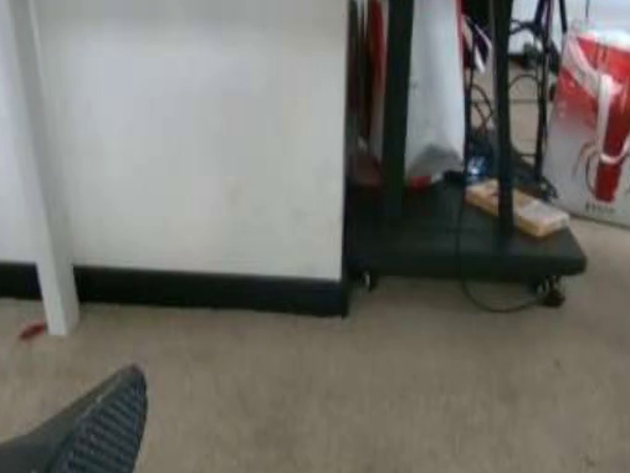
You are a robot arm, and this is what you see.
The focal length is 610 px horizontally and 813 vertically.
### ok so the surface at (461,229) and the surface at (57,337), which one is further away from the camera in this shot
a) the surface at (57,337)
b) the surface at (461,229)
b) the surface at (461,229)

### Measure how far the surface at (66,94) and the black cart near (466,243) are from each other.
a) 7.2 inches
b) 3.8 inches
c) 13.6 inches
d) 25.7 inches
d) 25.7 inches

### Give me the range from the camera to the black cart near (466,243).
a) 40.5 inches
b) 14.9 inches
c) 9.0 inches
d) 24.6 inches
a) 40.5 inches

### Can you tell how far the surface at (66,94) is from the camera?
a) 3.6 inches
b) 7.7 inches
c) 16.6 inches
d) 36.0 inches
d) 36.0 inches

### What's the camera depth reading for the surface at (5,143)?
a) 37.1 inches
b) 76.2 inches
c) 53.2 inches
a) 37.1 inches

### Where along the depth axis is the surface at (582,390), counting from the camera?
a) 33.0 inches
b) 52.8 inches
a) 33.0 inches

